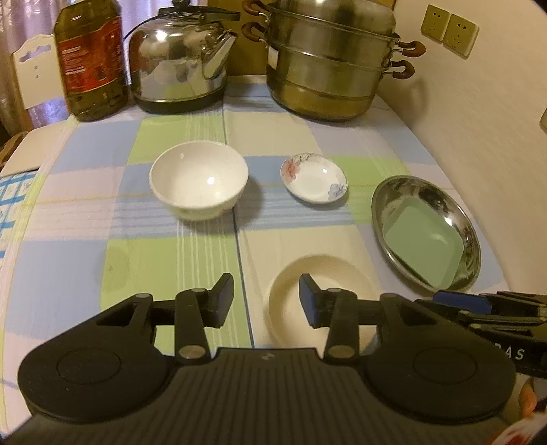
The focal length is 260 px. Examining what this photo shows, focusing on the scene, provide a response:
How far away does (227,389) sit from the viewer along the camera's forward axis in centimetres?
4.7

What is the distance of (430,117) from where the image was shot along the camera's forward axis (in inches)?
19.22

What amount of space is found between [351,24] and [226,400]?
501 millimetres

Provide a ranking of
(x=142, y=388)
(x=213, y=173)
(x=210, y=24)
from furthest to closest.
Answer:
(x=210, y=24) → (x=213, y=173) → (x=142, y=388)

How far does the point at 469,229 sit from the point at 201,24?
0.604 metres

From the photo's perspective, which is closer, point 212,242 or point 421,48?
point 212,242

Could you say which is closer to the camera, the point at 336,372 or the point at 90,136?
the point at 336,372

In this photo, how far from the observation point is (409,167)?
45.5cm

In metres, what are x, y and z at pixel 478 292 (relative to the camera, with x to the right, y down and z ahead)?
(0.342, 0.122, 0.292)

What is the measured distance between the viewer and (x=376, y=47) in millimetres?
360

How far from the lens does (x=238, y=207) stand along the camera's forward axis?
0.350 metres

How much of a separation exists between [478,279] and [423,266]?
136 mm

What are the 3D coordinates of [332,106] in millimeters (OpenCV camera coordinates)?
(131, -221, 464)

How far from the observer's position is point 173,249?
303 mm

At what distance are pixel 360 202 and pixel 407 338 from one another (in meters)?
0.342

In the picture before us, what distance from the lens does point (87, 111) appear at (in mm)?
421

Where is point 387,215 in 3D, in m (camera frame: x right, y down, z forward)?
(0.180, -0.003, 0.350)

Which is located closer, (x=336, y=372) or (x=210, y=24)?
(x=336, y=372)

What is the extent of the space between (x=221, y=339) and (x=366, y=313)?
20.2cm

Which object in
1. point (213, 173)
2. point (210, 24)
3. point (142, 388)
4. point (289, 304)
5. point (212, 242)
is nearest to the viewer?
point (142, 388)

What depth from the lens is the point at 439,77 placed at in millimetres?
427

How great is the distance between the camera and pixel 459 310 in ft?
0.460

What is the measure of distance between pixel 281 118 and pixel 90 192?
389 mm
